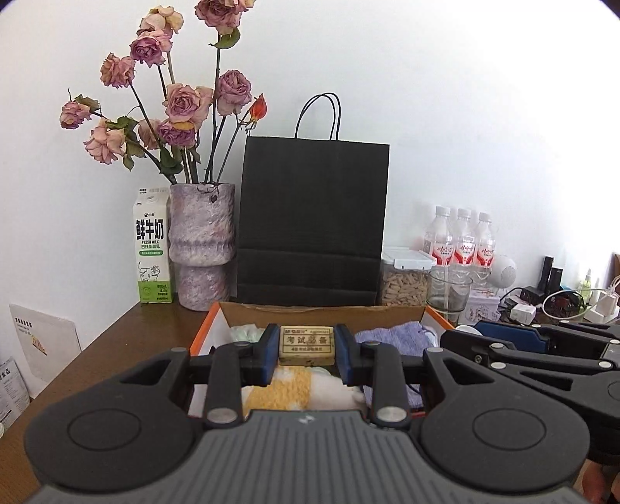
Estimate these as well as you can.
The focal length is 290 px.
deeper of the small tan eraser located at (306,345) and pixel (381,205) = Pixel (381,205).
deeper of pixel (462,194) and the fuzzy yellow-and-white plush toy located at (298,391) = Pixel (462,194).
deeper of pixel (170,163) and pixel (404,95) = Pixel (404,95).
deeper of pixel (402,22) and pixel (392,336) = Pixel (402,22).
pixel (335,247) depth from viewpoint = 0.502 m.
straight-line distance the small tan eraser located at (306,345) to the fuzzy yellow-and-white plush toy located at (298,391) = 0.150 m.
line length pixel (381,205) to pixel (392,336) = 0.227 m.
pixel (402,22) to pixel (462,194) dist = 0.446 m.
